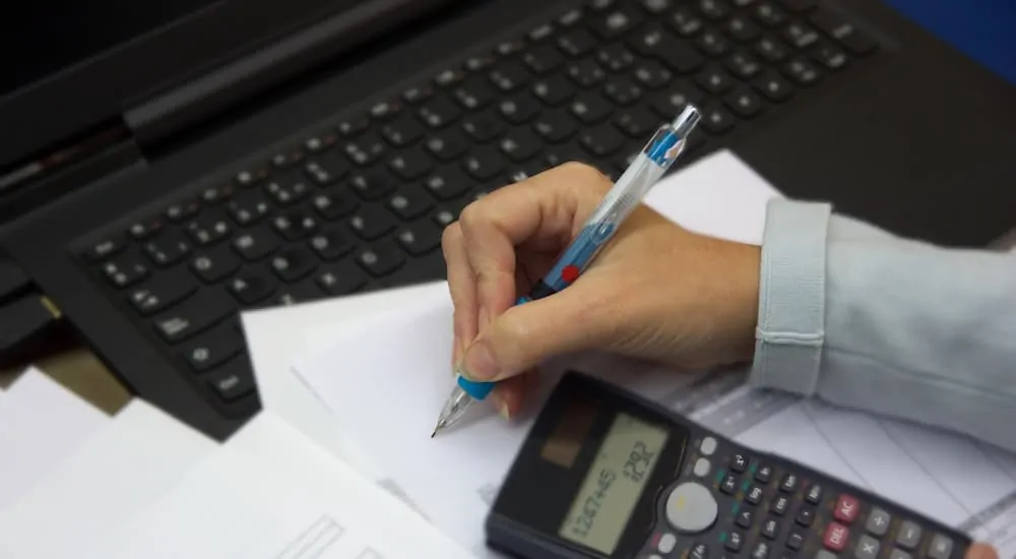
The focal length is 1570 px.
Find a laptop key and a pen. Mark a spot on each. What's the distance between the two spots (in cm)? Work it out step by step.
Laptop key: pixel (193, 315), depth ~ 60.9 cm
Pen: pixel (589, 239), depth ~ 57.6 cm
Difference across the image ~ 15.5 cm
Depth difference = 60.9 - 57.6 = 3.3 cm
Distance = sqrt(difference across the image**2 + depth difference**2) = sqrt(15.5**2 + 3.3**2) = 15.8 cm
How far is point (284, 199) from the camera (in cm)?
65.0
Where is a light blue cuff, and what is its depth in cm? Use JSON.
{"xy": [791, 298], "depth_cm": 57.9}
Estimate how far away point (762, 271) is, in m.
0.581
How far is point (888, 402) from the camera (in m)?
0.585
